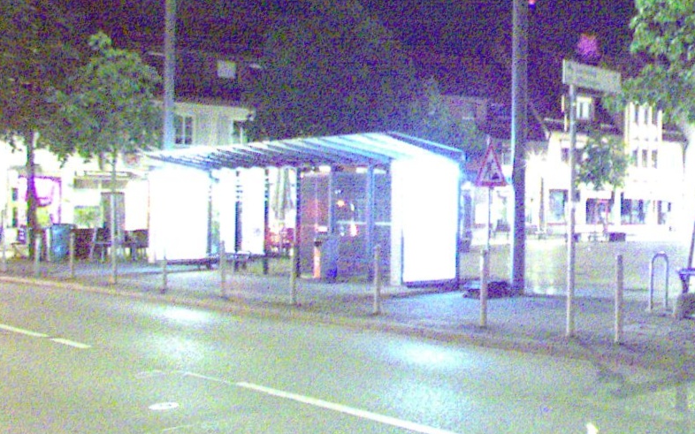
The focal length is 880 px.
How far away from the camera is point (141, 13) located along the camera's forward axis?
4552 centimetres

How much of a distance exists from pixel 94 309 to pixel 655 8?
9507 mm

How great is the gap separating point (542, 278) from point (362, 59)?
663 inches

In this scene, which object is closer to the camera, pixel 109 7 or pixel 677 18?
pixel 677 18

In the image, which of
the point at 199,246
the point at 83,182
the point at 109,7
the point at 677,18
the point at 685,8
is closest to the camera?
the point at 685,8

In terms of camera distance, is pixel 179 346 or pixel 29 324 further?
pixel 29 324

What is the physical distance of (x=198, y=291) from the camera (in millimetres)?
16832

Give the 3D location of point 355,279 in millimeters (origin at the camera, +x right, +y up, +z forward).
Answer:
(204, -1266, 18583)

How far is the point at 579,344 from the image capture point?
29.3 ft

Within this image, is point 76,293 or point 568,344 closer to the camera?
point 568,344

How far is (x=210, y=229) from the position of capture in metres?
22.1

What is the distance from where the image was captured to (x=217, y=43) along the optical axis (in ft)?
147

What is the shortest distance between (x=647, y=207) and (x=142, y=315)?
170 ft

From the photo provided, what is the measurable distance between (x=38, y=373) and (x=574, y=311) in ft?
21.3

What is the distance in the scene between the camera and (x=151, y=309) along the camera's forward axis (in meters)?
14.6

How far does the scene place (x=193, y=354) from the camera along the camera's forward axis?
954 cm

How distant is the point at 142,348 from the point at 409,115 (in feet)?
69.9

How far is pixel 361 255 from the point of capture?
18668mm

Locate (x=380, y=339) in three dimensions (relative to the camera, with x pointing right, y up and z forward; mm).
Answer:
(412, -1383, 10382)

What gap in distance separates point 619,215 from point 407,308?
148 feet

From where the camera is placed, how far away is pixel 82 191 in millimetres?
40893

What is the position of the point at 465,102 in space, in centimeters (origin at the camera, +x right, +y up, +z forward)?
(674, 639, 4999)

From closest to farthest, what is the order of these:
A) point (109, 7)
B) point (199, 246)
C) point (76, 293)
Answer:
point (76, 293) → point (199, 246) → point (109, 7)
